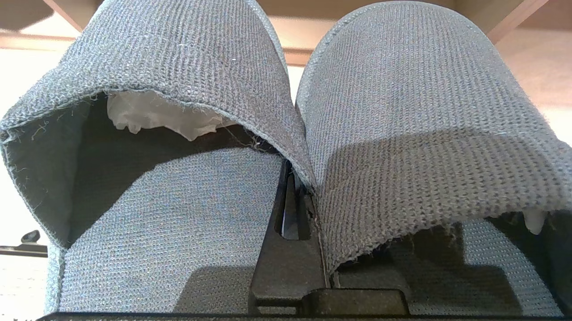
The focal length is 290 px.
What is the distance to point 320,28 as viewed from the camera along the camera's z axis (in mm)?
608

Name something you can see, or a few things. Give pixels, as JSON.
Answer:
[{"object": "slippers", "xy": [286, 133]}]

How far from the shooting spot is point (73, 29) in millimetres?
606

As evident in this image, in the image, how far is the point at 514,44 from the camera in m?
0.689
